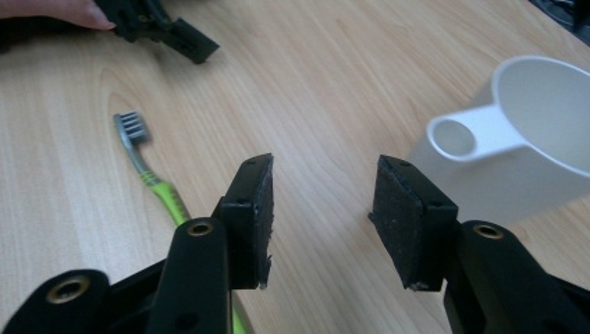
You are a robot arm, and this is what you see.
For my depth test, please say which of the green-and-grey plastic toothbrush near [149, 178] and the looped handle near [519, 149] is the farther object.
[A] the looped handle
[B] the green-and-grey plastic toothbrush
[B] the green-and-grey plastic toothbrush
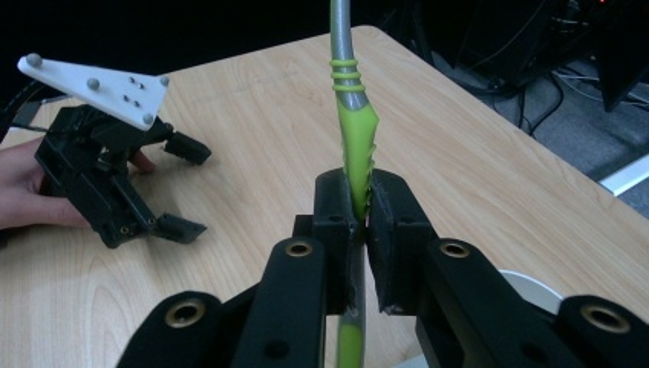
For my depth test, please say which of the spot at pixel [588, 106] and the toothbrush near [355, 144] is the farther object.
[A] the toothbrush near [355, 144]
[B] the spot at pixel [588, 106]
[B] the spot at pixel [588, 106]
